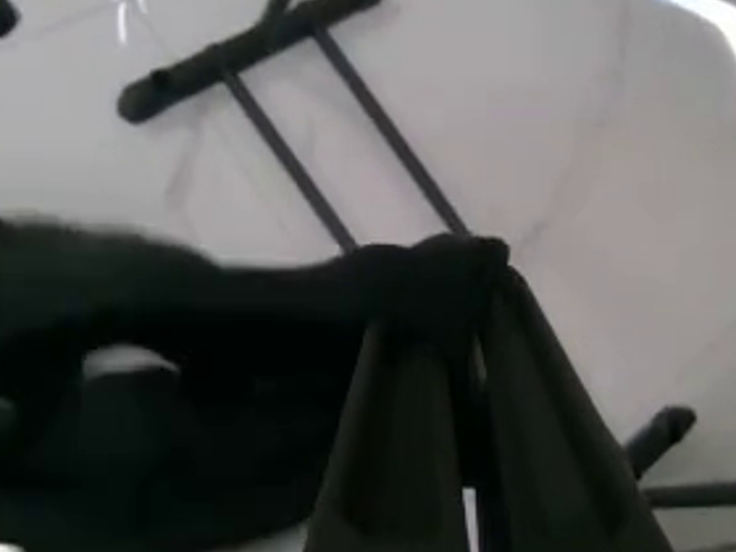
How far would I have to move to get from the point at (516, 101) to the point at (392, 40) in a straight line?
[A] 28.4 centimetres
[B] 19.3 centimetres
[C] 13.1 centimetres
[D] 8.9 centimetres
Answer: [B]
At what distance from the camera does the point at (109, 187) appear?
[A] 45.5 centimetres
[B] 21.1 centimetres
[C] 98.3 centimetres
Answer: [C]
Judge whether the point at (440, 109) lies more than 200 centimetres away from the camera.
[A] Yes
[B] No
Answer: [B]
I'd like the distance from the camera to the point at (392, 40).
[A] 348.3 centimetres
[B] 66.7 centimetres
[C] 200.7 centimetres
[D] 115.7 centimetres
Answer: [D]
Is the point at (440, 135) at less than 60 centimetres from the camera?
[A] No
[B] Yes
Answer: [A]
